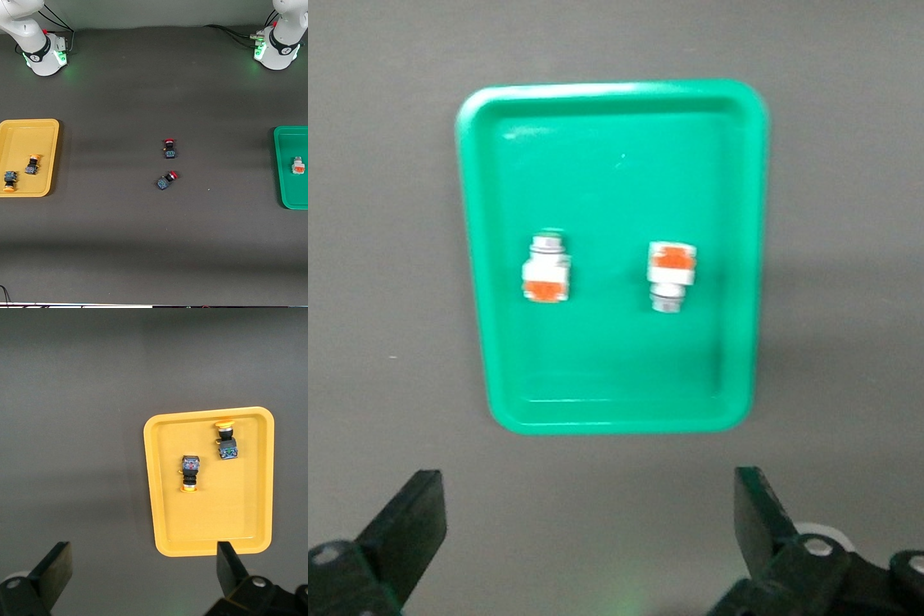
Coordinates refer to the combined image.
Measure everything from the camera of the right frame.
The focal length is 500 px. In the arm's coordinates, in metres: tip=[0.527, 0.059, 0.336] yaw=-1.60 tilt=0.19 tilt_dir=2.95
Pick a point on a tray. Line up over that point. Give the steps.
Tray: at (620, 385)
Spot straight below the gripper: (621, 283)
Gap right in the picture ≈ -0.004 m
Gap up in the picture ≈ -0.110 m
Picture right, in the arm's axes = (cos(yaw), sin(yaw)) = (cos(-1.60), sin(-1.60)) = (-0.029, -1.000)
Picture up, in the arm's axes = (-sin(yaw), cos(yaw)) = (1.000, -0.029)
Move = gap right × picture right + gap up × picture up = -0.004 × (-0.029, -1.000) + (-0.110) × (1.000, -0.029) = (-0.110, 0.007) m
New position = tip + move = (0.527, 0.059) + (-0.110, 0.007) = (0.417, 0.066) m
Length of the move = √((-0.110)² + 0.007²) = 0.110 m
Already lined up (within 0.02 m)? 0.110 ≥ 0.02, so no
